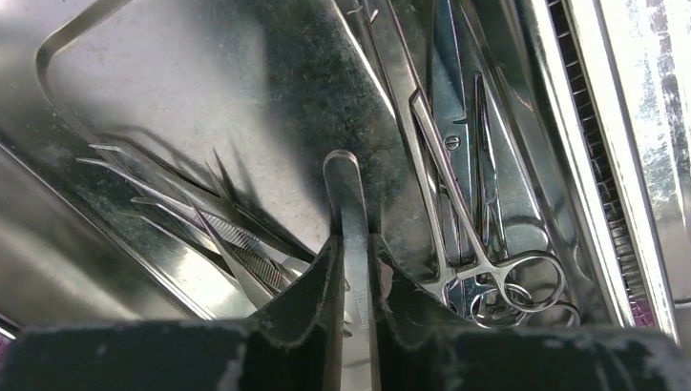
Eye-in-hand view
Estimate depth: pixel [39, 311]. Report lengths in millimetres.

143 millimetres

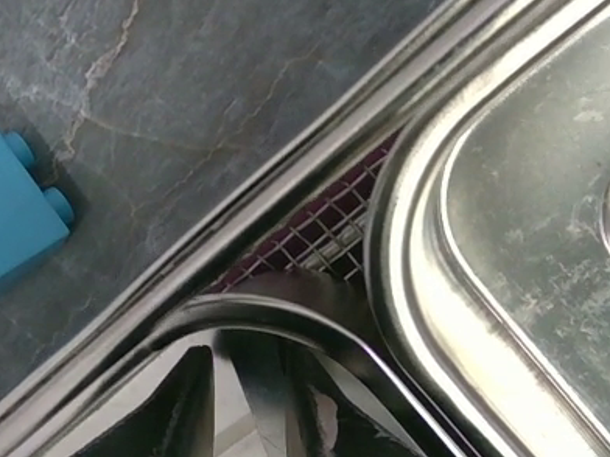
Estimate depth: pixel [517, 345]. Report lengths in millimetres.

142 millimetres

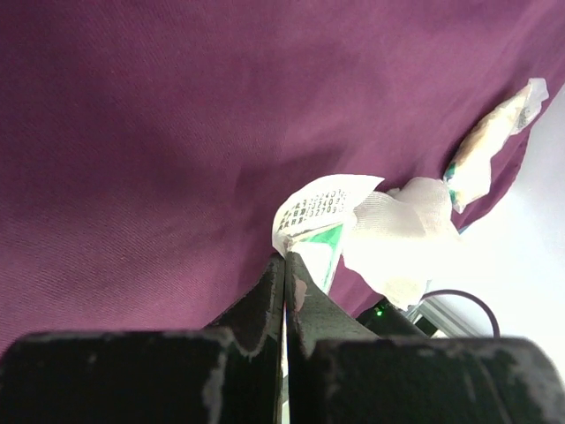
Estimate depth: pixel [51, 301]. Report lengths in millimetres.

104 millimetres

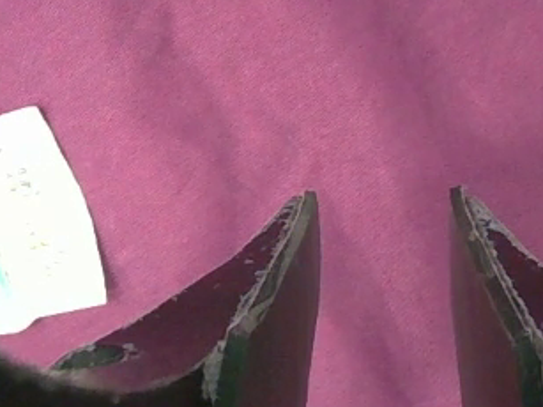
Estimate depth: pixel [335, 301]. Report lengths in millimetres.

234 millimetres

